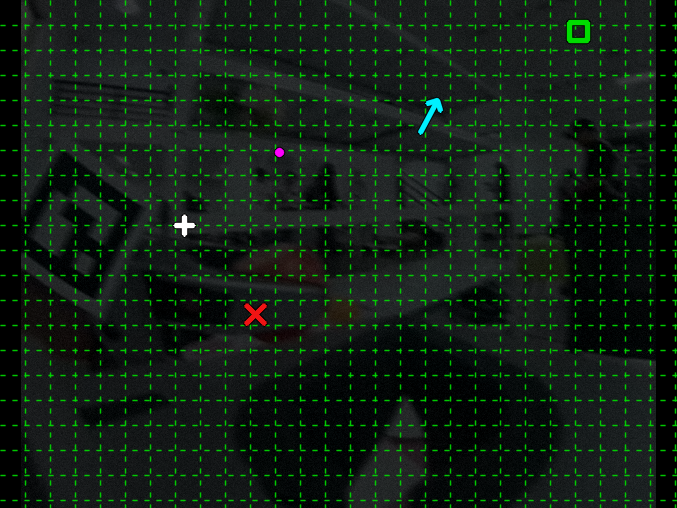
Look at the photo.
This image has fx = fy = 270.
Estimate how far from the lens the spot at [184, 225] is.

Approximately 2.2ft.

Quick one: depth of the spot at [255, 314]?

Looks like 0.5ft.

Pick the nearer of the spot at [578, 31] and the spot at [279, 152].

Looks like the spot at [578, 31].

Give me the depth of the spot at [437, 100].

It's about 5.5ft away.

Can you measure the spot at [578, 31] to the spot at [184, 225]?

Somewhere around 11.9ft.

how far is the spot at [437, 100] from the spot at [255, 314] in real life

Just about 6.8ft.

